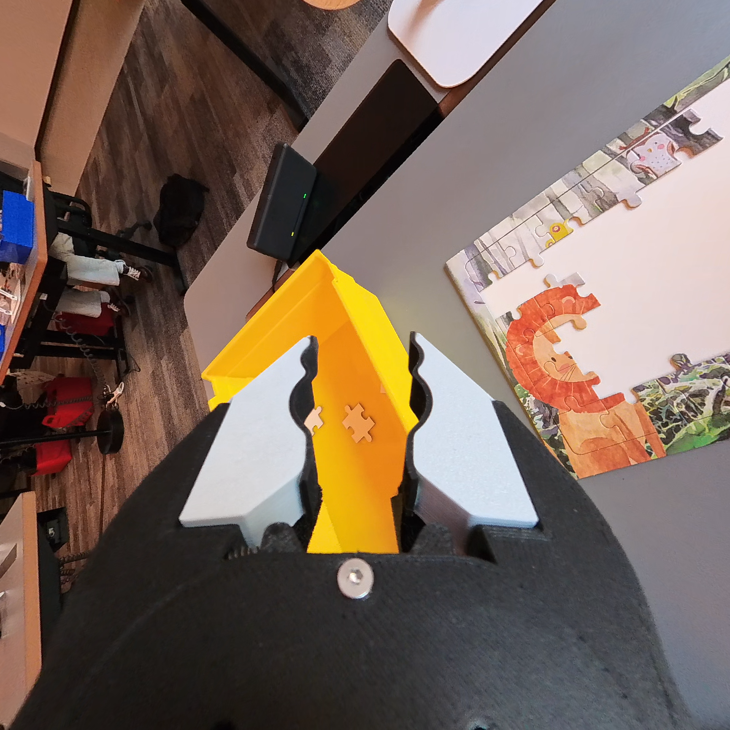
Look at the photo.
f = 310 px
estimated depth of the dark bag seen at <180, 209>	1998 millimeters
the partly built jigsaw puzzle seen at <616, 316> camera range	224 millimeters
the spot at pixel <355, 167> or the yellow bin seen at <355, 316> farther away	the spot at pixel <355, 167>
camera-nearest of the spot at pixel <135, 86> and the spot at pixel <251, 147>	the spot at pixel <251, 147>
